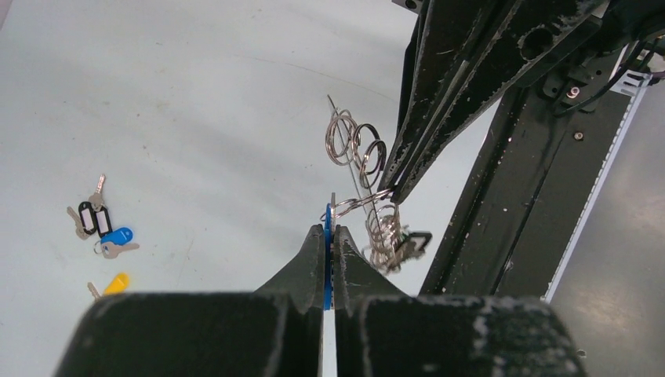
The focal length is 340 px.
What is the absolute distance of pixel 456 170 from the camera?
443mm

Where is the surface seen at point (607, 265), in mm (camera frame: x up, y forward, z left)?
(-96, 423, -345)

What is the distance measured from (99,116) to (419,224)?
0.476 meters

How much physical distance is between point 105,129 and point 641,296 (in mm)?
750

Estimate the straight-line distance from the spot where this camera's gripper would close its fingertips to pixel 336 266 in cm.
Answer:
5.3

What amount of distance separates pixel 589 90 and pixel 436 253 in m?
0.280

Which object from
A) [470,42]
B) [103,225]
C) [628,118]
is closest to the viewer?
[470,42]

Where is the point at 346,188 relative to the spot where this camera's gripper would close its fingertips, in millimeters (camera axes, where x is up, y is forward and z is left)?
(19, 303, -17)

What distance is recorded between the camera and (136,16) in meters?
0.478

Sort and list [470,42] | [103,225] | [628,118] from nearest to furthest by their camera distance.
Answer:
[470,42] → [628,118] → [103,225]

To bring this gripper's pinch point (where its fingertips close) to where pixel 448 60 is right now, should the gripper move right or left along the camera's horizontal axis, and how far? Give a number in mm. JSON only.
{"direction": "right", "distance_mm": 40}

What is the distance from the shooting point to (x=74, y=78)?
485 millimetres

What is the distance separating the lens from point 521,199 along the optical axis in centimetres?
43.2

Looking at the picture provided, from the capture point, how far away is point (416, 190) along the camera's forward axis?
0.446 metres

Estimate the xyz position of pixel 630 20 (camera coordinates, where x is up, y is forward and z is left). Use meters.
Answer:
(0.168, 0.333, -0.294)

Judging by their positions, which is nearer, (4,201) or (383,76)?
(383,76)

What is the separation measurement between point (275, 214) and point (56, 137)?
1.125 feet

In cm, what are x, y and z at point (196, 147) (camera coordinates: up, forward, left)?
(5.8, 46.9, 19.3)

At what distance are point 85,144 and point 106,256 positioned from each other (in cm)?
16.3

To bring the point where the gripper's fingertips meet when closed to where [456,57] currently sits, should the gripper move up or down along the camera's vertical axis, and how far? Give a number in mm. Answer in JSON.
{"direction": "up", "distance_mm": 63}

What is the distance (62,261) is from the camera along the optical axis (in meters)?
0.483

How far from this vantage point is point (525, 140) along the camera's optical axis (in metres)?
0.432

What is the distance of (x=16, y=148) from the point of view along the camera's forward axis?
491 millimetres

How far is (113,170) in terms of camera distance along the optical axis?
0.479m

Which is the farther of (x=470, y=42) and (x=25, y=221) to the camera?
(x=25, y=221)

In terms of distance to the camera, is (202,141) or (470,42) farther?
(202,141)
